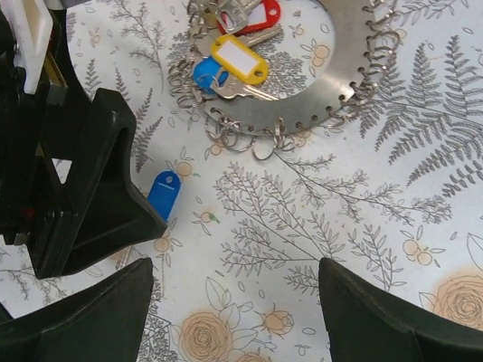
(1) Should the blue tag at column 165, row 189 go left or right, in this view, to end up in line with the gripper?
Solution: Right
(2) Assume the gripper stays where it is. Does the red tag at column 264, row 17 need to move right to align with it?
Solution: No
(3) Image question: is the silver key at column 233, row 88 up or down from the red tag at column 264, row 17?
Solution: Down
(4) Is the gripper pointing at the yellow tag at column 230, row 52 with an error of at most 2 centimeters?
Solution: Yes
